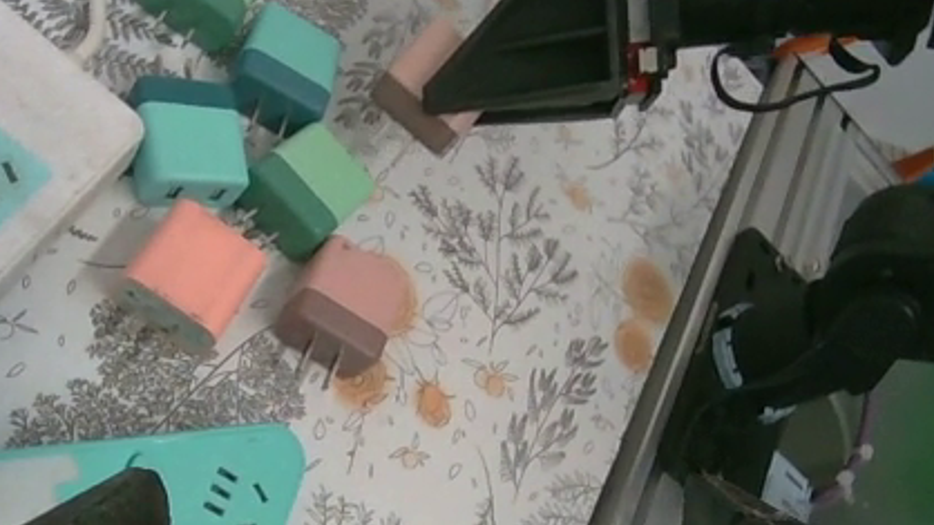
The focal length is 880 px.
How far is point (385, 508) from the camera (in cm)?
36.6
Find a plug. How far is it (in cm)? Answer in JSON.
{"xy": [195, 271], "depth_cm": 32.1}
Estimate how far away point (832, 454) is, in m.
0.550
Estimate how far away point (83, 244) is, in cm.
33.0
